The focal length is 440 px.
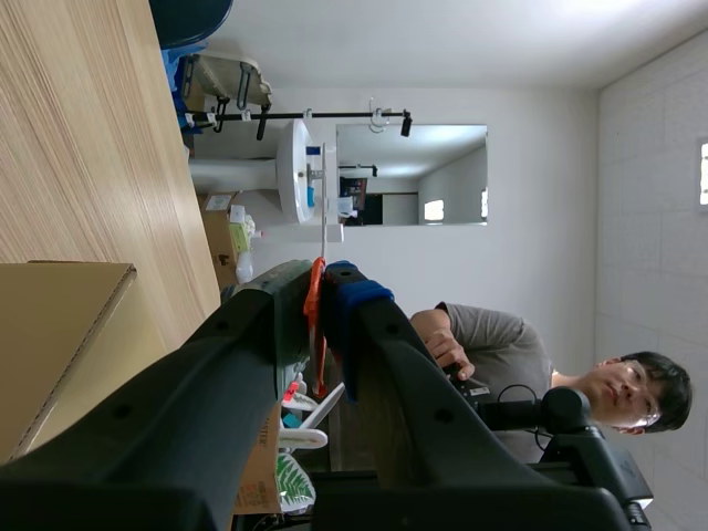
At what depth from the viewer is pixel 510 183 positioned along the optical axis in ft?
8.217

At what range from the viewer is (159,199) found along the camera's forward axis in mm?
430

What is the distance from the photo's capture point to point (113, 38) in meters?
0.342

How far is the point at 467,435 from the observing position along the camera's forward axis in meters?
0.062

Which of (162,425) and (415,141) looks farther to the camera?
(415,141)

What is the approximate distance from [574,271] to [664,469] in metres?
1.090

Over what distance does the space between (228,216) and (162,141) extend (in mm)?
1636

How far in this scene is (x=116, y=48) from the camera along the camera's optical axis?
1.140 ft

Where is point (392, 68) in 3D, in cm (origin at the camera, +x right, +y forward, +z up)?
(15.7, 215.8, 97.6)

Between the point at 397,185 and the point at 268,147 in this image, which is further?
the point at 397,185

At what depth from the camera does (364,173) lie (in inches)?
107.10

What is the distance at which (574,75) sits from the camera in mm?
2256

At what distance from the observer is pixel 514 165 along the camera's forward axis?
2.493m

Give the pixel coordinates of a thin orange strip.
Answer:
[315, 321]

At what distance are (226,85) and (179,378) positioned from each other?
2.279 metres

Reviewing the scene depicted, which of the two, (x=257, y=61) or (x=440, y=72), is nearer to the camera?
(x=257, y=61)

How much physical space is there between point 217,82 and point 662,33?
1.966 metres

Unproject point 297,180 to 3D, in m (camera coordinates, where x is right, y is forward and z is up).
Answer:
(-0.324, 2.205, 0.417)
